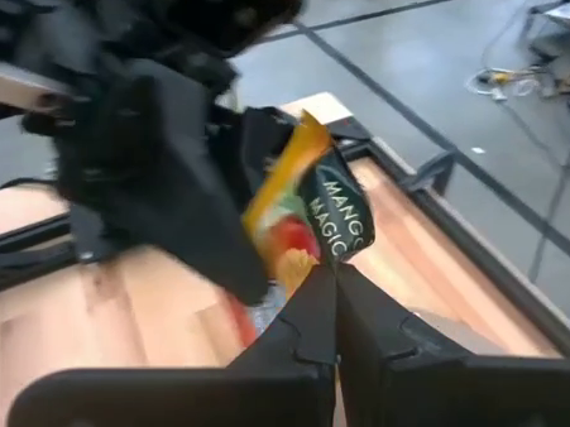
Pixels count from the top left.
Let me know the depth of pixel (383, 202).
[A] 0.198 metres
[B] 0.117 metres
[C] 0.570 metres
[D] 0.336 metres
C
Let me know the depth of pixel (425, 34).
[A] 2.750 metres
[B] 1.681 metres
A
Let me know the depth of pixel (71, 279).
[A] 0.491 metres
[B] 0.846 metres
A
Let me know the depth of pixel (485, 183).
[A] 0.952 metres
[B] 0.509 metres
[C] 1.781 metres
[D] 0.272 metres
C
